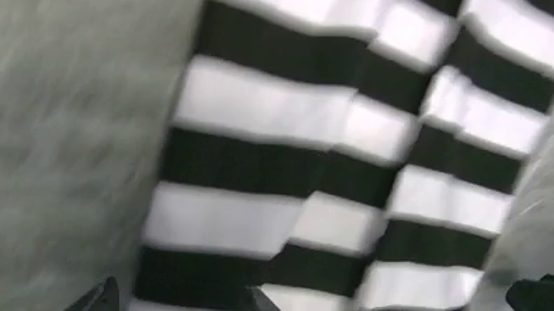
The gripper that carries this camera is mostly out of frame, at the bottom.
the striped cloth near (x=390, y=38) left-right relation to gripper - right
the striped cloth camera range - 8 inches
